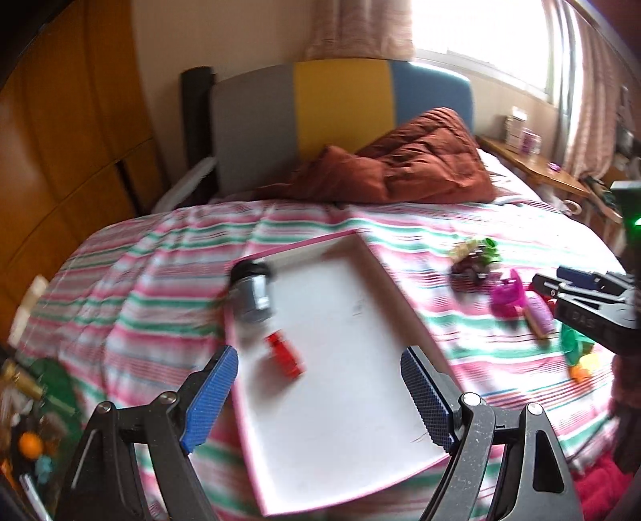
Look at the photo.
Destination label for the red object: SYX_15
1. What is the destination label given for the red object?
The destination label for the red object is SYX_15.
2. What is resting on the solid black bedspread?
The bedspread is striped, not solid black.
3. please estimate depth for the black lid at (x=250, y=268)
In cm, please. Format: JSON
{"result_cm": 27.2}
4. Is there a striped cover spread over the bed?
Yes, there is.
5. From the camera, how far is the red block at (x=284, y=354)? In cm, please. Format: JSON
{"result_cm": 22.3}
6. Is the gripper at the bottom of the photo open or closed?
It is open.
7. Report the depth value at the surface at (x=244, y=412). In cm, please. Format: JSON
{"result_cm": 18.6}
